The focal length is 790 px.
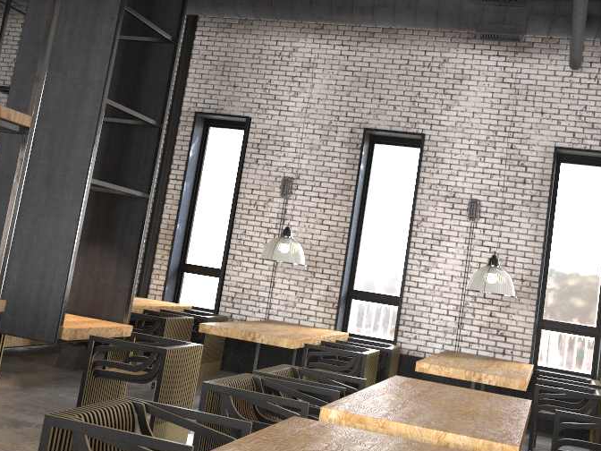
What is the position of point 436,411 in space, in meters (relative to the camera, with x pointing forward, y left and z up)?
(4.56, -0.78, -1.05)

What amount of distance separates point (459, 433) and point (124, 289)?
3.80 meters

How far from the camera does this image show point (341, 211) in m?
10.2

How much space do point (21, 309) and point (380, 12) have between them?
4930 mm

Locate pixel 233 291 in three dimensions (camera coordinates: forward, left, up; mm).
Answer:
(10571, 869, -856)

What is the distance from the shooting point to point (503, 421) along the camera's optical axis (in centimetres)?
451

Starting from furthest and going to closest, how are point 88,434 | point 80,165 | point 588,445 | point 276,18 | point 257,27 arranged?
point 257,27
point 276,18
point 80,165
point 588,445
point 88,434

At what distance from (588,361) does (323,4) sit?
5232 millimetres

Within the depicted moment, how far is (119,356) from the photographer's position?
8.83 metres

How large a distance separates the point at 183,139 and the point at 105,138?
3900 mm

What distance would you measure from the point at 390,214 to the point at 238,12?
127 inches

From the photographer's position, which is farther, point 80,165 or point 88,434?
point 80,165

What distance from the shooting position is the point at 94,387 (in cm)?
617

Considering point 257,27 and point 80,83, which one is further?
point 257,27

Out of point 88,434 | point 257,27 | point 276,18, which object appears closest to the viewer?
point 88,434

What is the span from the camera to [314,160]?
10.4m

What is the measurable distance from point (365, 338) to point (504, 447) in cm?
638

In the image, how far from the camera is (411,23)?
8659 mm

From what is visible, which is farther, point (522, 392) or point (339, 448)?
point (522, 392)

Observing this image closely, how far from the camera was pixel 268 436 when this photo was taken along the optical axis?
3.26 m

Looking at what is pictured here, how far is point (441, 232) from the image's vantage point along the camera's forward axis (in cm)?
981

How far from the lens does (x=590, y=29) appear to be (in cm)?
798

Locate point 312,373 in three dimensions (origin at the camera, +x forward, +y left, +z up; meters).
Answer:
(5.88, -0.09, -1.08)
